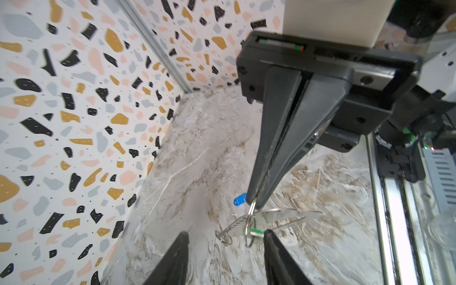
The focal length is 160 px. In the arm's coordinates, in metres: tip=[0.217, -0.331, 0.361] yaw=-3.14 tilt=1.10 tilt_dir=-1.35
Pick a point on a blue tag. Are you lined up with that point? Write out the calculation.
Blue tag: at (240, 199)
Where the gripper would land if lowered straight down: (282, 257)
Offset right in the image ≈ -0.091 m
Offset up in the image ≈ 0.134 m
Image right, in the arm's axes = (cos(yaw), sin(yaw)) = (cos(-3.14), sin(-3.14)) = (-1.000, -0.002)
Image up, in the arm's axes = (-sin(yaw), cos(yaw)) = (0.002, -1.000)
Move = offset right × image right + offset up × image up = -0.091 × (-1.000, -0.002) + 0.134 × (0.002, -1.000) = (0.091, -0.134) m
Target = tip + move = (0.217, -0.331) + (0.091, -0.134) = (0.308, -0.465) m
Distance to move = √(0.091² + (-0.134)²) = 0.162 m
Lined up (within 0.02 m)? 0.162 ≥ 0.02, so no
